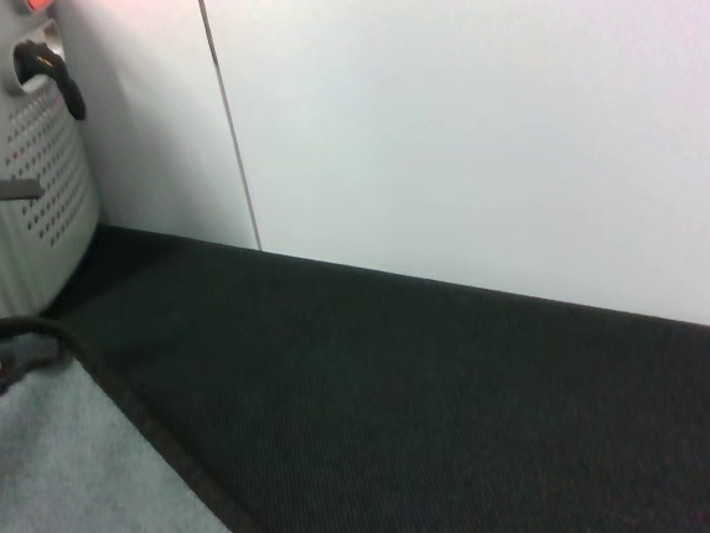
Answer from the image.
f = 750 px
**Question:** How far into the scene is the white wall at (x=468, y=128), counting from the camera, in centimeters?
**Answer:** 41.7 centimeters

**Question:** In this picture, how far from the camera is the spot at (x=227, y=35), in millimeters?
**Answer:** 471 millimeters

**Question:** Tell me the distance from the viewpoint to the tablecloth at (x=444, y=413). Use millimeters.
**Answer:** 322 millimeters

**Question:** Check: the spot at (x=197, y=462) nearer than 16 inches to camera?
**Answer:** yes

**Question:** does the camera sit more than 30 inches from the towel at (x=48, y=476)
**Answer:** no

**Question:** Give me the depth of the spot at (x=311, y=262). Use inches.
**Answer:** 18.5 inches

